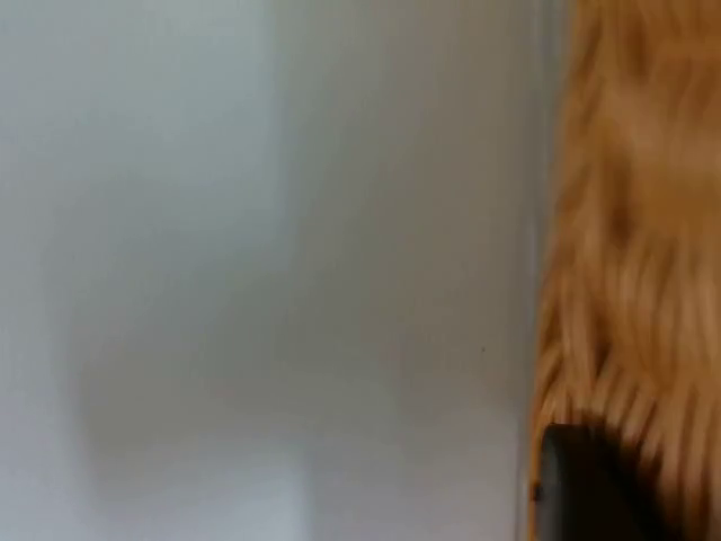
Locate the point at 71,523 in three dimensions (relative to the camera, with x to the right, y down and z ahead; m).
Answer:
(-0.045, 0.037, 0.107)

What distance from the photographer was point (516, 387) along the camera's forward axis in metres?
0.143

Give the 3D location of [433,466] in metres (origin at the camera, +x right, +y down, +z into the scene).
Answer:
(0.014, 0.036, 0.136)

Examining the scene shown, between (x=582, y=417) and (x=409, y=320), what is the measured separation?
36 millimetres

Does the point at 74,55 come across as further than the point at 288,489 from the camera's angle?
No

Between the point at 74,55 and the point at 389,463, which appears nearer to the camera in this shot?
the point at 74,55

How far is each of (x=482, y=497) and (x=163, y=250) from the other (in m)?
0.082

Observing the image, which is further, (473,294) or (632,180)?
(473,294)

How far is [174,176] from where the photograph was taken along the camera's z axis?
0.348ft

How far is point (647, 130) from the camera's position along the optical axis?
10.1cm

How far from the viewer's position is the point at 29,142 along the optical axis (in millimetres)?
97

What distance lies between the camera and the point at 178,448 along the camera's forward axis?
0.113m

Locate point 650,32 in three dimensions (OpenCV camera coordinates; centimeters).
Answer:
(4.2, -3.7, 10.2)

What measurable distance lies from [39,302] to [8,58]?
34mm

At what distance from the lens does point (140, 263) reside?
10.6 centimetres

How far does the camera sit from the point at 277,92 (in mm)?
111

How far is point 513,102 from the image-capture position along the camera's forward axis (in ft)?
0.429

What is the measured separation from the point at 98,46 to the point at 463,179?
0.065 metres

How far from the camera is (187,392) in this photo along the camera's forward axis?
11.2 cm

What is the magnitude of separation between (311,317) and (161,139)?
0.038 m
